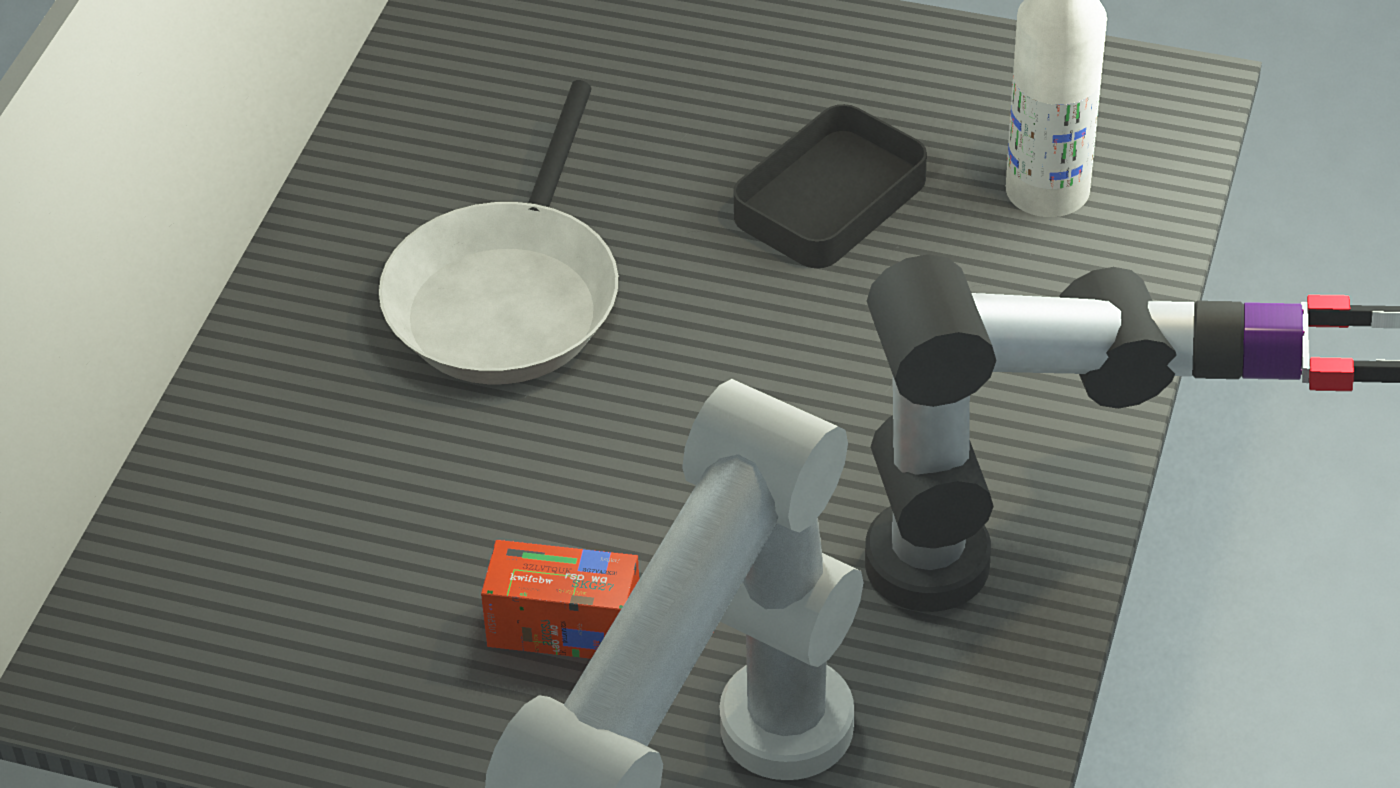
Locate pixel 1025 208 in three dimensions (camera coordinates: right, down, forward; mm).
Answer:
(338, -193, 3141)

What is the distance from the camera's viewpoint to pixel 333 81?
3.288 m

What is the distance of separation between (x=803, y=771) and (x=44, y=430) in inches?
29.67

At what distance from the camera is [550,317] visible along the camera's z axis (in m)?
3.050

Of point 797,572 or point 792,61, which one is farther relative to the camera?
point 792,61

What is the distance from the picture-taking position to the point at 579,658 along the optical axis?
275.6 cm

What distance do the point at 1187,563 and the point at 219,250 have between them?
134.0cm

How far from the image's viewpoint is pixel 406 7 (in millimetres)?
3397

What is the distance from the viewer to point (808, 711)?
2.631 m

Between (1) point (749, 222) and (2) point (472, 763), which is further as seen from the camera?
(1) point (749, 222)

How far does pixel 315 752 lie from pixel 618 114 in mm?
883

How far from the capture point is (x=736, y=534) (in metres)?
2.320

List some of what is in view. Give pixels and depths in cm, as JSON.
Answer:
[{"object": "pan", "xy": [503, 279], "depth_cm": 308.9}]

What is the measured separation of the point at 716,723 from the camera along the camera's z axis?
8.864 feet

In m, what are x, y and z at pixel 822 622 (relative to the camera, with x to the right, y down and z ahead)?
(0.102, 0.190, 2.515)

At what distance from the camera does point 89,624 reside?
9.177ft

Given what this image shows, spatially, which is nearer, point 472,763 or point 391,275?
point 472,763

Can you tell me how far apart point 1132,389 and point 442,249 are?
75.4cm
